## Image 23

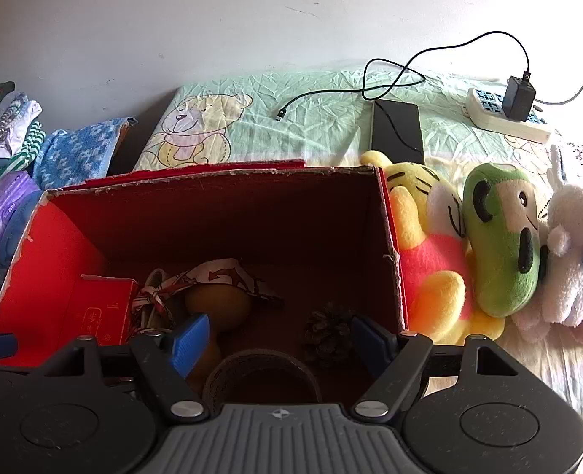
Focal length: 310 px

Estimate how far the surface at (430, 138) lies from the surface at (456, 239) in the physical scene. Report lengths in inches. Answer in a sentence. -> I'd say 9.7 inches.
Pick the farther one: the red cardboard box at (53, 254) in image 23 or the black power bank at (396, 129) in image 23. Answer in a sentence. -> It's the black power bank.
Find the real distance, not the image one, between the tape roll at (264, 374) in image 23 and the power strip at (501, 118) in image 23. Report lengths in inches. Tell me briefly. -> About 19.9 inches.
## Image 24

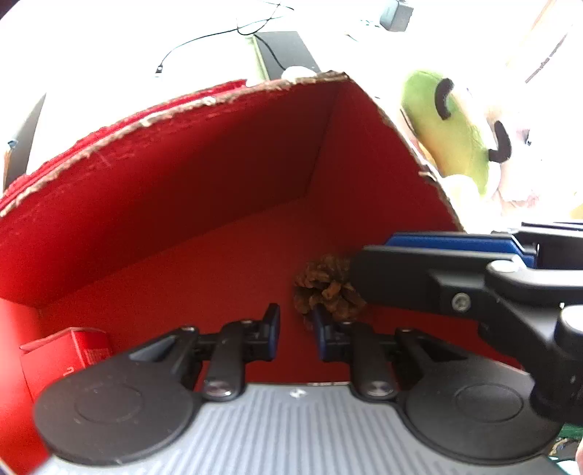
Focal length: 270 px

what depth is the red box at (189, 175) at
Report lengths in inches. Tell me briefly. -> About 5.5 inches from the camera.
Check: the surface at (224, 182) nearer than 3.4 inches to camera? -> No.
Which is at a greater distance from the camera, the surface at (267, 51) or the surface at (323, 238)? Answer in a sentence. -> The surface at (267, 51) is the farther one.
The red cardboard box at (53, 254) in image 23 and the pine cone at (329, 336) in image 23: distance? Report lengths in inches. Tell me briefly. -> Roughly 10.4 inches.
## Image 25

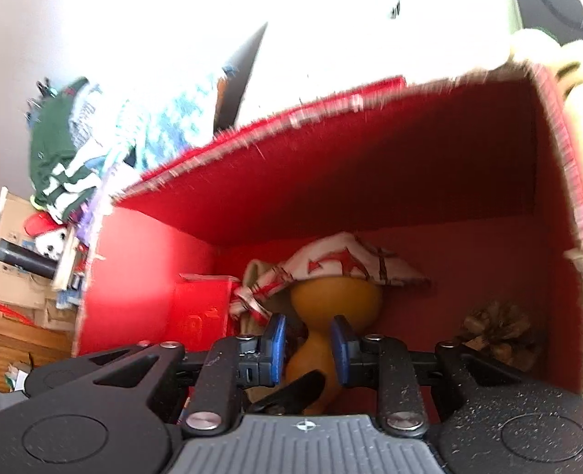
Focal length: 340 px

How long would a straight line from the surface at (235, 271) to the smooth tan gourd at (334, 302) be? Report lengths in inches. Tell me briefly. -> Around 6.0 inches, point to point.
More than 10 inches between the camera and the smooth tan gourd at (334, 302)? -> No.
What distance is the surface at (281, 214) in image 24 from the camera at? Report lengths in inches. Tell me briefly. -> Depth: 9.0 inches.
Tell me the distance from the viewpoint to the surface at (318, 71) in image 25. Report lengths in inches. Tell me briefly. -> Somewhere near 14.2 inches.
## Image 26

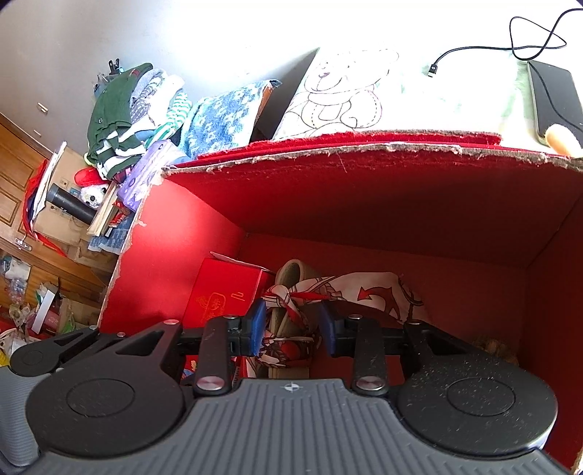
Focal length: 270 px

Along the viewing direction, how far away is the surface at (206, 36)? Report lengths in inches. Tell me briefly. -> Looks like 19.4 inches.
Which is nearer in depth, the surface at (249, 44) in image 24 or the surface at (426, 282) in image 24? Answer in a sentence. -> The surface at (426, 282) in image 24 is the nearer one.
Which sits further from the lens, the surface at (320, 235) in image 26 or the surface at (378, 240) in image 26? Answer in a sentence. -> I'd go with the surface at (320, 235) in image 26.
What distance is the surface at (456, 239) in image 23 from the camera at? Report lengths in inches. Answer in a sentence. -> I'd say 9.3 inches.
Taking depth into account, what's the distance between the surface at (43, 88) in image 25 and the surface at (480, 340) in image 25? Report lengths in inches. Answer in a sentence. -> It comes to 39.7 inches.
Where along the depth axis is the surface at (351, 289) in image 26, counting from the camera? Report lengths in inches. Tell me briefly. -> About 6.3 inches from the camera.
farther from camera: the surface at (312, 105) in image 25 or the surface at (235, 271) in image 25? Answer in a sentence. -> The farther one is the surface at (235, 271) in image 25.
